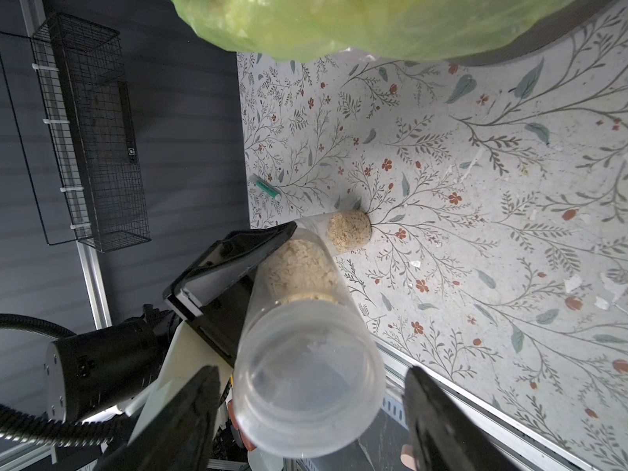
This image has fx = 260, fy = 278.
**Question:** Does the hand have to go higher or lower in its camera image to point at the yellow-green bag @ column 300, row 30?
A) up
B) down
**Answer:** A

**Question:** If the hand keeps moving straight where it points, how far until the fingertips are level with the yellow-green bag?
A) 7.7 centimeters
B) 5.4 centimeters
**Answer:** B

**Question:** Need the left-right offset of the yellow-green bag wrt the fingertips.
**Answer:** 0.6 centimeters to the left.

